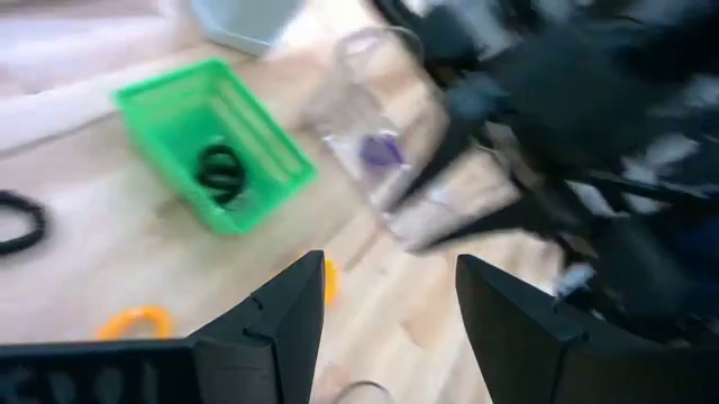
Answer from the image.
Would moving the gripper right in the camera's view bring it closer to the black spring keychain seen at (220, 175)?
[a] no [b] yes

a

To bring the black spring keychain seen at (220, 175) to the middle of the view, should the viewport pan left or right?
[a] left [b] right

a

